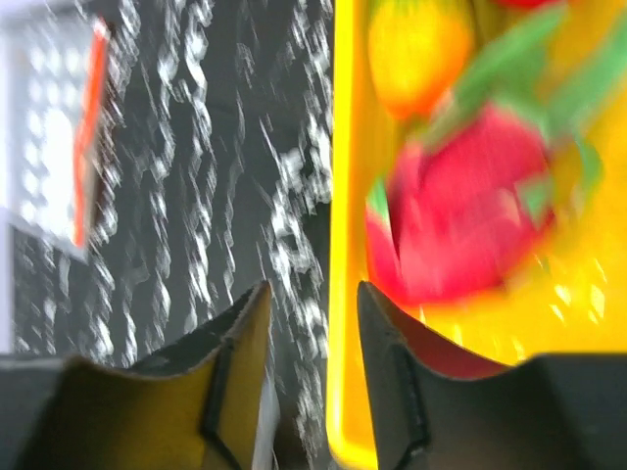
Please report the distance between the lens and pixel column 520, row 121.
a: 101 millimeters
b: 180 millimeters
=> b
Find the depth of pixel column 600, row 152.
a: 218 millimeters
b: 114 millimeters
=> a
Farther one, pixel column 291, row 92 or pixel column 20, row 283?
a: pixel column 291, row 92
b: pixel column 20, row 283
=> b
Give me the depth of pixel column 153, row 122.
a: 224 millimeters
b: 407 millimeters
=> b
If you measured from the camera, would pixel column 27, row 142 or pixel column 440, row 341 be closer?
a: pixel column 27, row 142
b: pixel column 440, row 341
=> b
How far is pixel column 291, row 92 from pixel column 440, row 341?
a: 576 millimeters
b: 280 millimeters
=> b
Kindly provide the distance between pixel column 520, row 121 and pixel column 27, row 142.
a: 335 millimeters
b: 181 millimeters
c: 618 millimeters
=> c
